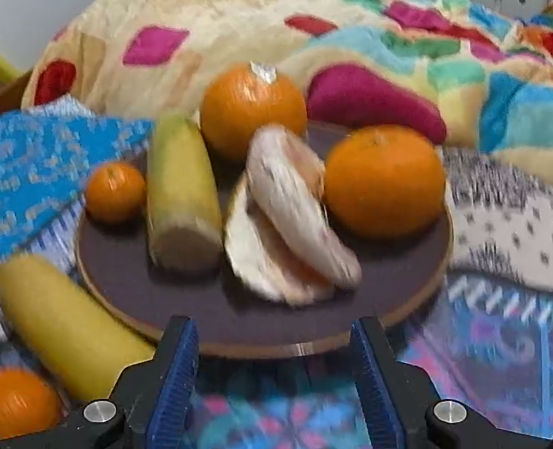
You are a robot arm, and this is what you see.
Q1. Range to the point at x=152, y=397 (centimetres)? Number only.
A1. 8.2

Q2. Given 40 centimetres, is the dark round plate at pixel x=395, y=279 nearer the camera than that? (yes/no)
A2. yes

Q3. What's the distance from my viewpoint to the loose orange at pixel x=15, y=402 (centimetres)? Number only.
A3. 12.5

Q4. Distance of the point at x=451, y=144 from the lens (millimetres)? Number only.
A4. 436

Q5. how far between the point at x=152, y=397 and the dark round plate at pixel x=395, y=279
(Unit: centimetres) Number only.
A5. 13.7

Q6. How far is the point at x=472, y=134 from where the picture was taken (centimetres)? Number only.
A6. 44.6

